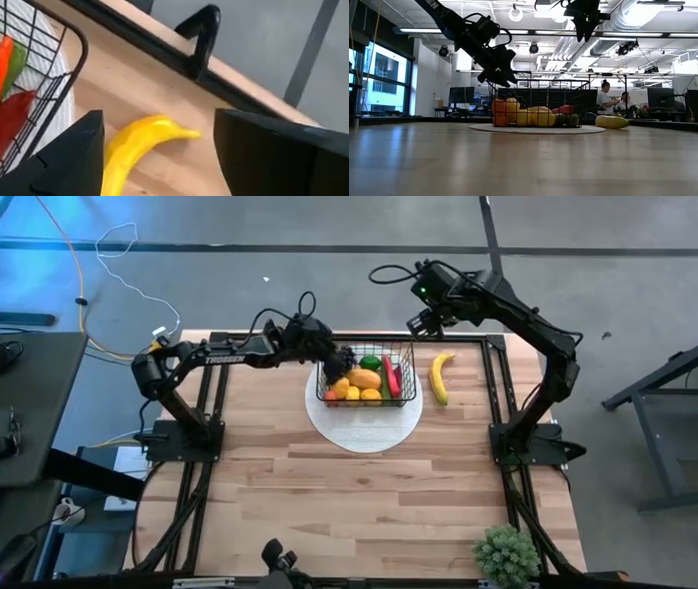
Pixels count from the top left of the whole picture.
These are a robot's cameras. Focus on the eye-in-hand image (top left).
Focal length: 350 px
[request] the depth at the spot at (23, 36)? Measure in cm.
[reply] Roughly 38.0 cm.
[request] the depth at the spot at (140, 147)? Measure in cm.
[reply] Roughly 38.9 cm.
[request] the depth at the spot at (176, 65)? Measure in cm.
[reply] Roughly 43.6 cm.
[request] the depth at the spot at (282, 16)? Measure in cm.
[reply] Roughly 158.0 cm.
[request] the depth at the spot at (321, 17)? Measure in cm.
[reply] Roughly 165.0 cm.
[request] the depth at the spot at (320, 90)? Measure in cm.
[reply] Roughly 160.4 cm.
